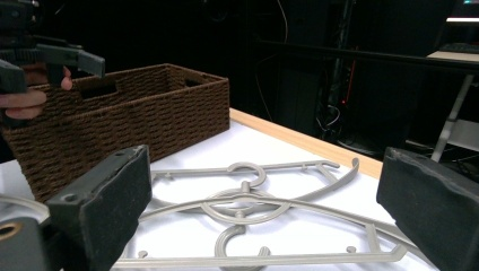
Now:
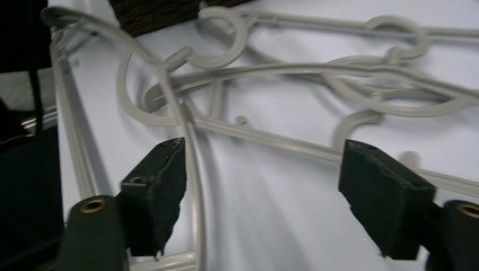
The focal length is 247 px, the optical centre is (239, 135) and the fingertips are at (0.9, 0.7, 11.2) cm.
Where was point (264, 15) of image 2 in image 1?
[160, 172]
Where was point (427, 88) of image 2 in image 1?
[266, 203]
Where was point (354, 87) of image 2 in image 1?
[223, 211]
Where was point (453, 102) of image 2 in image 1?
[281, 207]
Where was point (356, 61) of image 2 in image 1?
[224, 194]
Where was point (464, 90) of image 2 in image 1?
[285, 200]
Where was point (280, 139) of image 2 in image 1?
[175, 260]
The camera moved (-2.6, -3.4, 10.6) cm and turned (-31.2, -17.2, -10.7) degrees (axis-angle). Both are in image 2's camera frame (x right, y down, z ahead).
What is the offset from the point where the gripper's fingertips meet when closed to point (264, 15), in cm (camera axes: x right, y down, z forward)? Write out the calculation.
Same point in image 1: (160, 172)
Lens distortion: small, but the shift is too small to rely on once the turn is undone
Depth: about 30.5 cm
Right of the camera: about 3.2 cm
Down from the camera: about -15.0 cm
From the fingertips = (right, down, depth) - fingertips = (3.2, -15.0, 30.5) - (0.9, 0.7, 11.2) = (2.3, -15.7, 19.3) cm
Between the fingers? no
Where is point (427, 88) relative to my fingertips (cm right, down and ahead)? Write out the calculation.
Same point in image 1: (266, 203)
Lens distortion: small
With the camera's turn undone = (266, 203) rotated by (31.2, 17.2, 10.7) degrees = (346, 77)
Disparity in x = 346 - 427 = -81 px
Pixels from centre = 346 - 239 = 107 px
Depth = (focal length * move right - pixels from centre * move ahead) / disparity = (247 * (-2.6) - 107 * 10.6) / (-81) = (-642.2 - 1134.2) / (-81) = -1776.4 / (-81) = 21.9 cm
Right of the camera: about 16.9 cm
Down from the camera: about -4.2 cm
From the fingertips = (right, down, depth) - fingertips = (16.9, -4.2, 21.9) - (0.9, 0.7, 11.2) = (16.0, -4.9, 10.7) cm
Between the fingers? no
